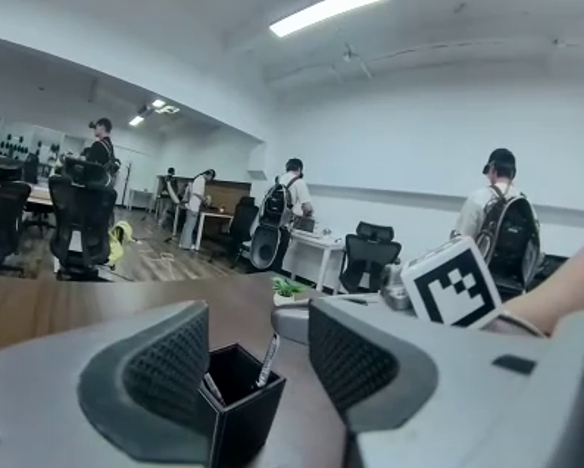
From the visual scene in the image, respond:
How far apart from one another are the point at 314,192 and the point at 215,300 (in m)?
2.799

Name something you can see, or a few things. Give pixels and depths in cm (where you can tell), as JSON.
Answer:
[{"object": "holder", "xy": [243, 409]}, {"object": "light pen", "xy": [268, 359], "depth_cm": 25.4}]

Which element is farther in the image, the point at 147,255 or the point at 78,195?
the point at 147,255

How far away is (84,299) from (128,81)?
259.7 centimetres

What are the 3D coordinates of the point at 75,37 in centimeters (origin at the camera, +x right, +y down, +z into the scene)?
(-220.9, -194.7, 104.5)

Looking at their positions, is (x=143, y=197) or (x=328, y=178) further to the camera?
(x=143, y=197)

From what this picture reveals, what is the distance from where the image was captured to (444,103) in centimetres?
214.0

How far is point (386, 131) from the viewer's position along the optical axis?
101.25 inches

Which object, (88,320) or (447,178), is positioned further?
(447,178)

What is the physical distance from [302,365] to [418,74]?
3.291 meters

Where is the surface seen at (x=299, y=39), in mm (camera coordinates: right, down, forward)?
(191, -2566, 2271)

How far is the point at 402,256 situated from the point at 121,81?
3931mm

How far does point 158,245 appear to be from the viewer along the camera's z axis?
3482mm

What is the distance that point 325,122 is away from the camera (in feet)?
9.848

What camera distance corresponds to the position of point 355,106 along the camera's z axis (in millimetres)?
2741

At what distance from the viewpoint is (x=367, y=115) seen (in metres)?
2.673

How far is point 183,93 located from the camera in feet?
7.289

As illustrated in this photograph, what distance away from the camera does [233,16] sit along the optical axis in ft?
6.478
